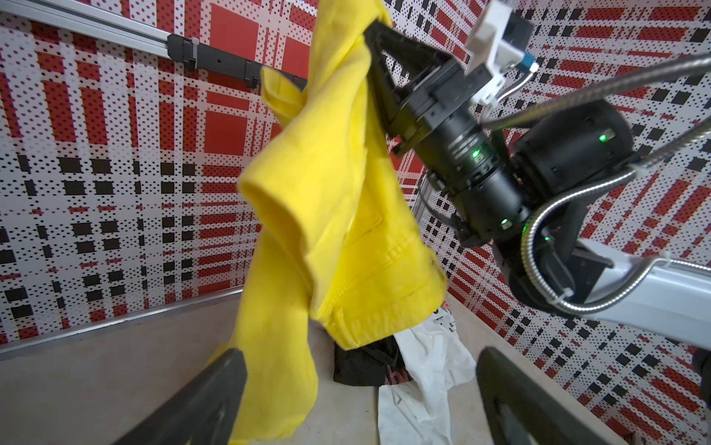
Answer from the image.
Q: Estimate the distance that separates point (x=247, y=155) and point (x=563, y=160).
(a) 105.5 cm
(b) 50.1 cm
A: (b)
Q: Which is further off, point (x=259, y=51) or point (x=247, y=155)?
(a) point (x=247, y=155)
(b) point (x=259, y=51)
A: (a)
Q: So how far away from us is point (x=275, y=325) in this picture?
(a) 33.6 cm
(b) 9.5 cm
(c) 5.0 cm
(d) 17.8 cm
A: (d)
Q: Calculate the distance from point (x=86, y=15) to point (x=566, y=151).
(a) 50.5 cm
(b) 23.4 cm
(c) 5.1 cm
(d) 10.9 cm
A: (a)
